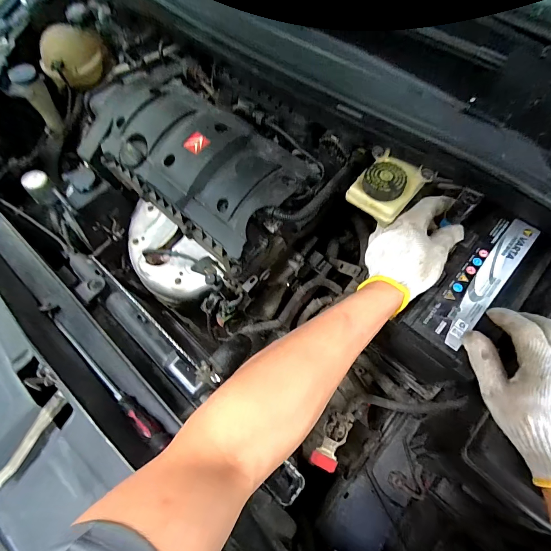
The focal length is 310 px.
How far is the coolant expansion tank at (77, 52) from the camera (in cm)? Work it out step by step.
Edge pixels: (40, 55), (108, 55)
Real size ≈ 16.7 cm
Apparent size = 108 − 40 = 68 px
Depth = focal length × real size / apparent size = 310 × 16.7 / 68 = 76.1 cm
